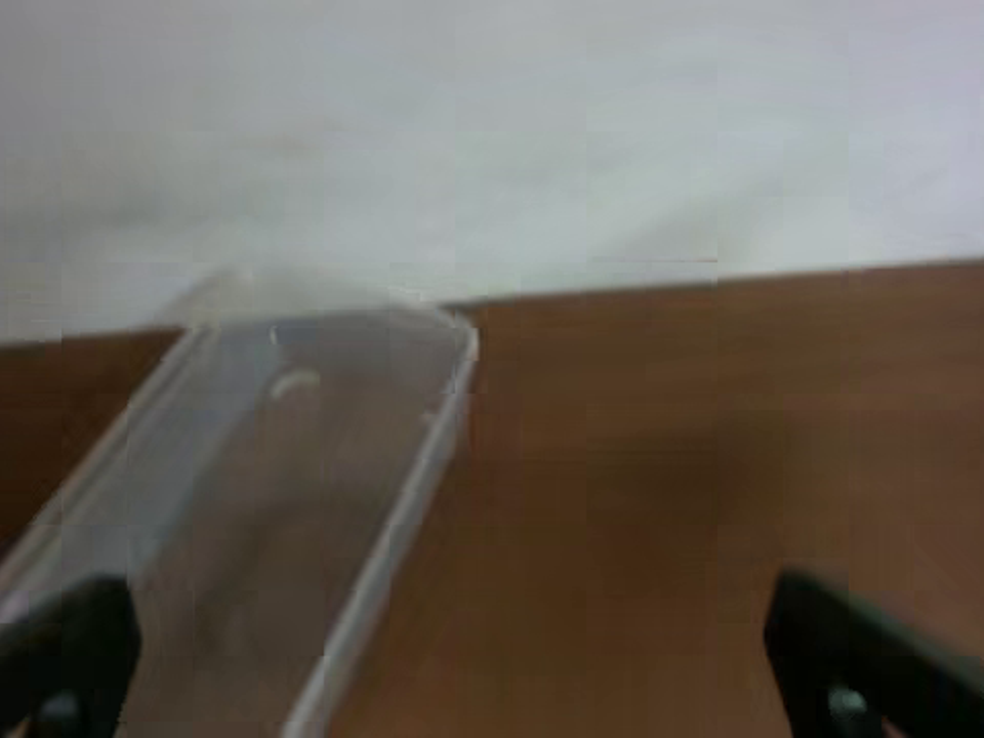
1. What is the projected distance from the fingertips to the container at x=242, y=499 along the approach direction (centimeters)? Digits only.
32.1
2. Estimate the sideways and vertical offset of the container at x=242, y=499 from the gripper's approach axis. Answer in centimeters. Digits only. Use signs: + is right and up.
-15.5, -22.4
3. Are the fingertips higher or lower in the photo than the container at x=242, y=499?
lower
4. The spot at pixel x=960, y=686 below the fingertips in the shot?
yes
